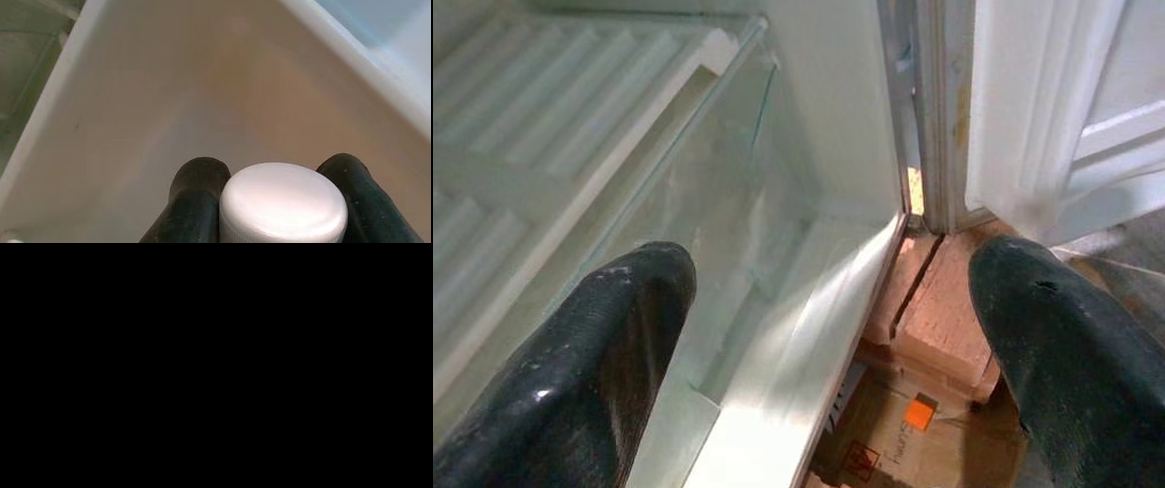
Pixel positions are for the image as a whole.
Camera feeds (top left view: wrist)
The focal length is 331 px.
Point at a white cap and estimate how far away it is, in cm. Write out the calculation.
Position in the image: (283, 218)
Edge pixels: (219, 228), (342, 238)
Apparent size = √((342 − 219)² + (238 − 228)²) = 123 px
Real size ≈ 2.5 cm
Depth = focal length × real size ÷ apparent size = 331 × 2.5 ÷ 123 = 6.7 cm
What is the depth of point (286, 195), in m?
0.071
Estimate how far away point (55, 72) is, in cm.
14.4
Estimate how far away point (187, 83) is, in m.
0.193
